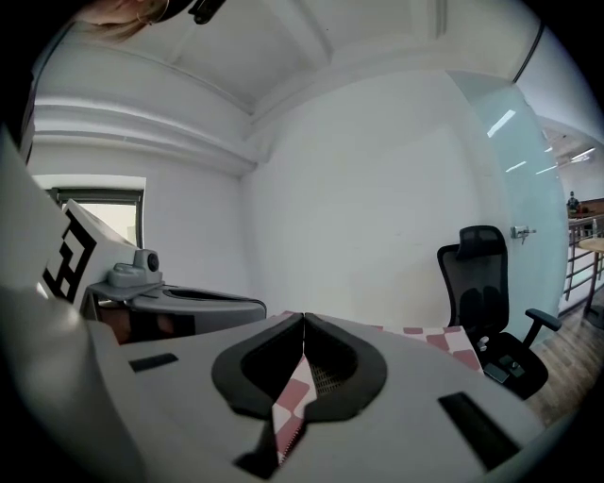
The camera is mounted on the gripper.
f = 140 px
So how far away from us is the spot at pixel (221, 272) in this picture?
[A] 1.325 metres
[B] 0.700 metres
A
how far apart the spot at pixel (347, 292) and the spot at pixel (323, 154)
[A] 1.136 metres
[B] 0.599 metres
A
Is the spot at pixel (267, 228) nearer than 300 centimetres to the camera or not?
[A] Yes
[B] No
A
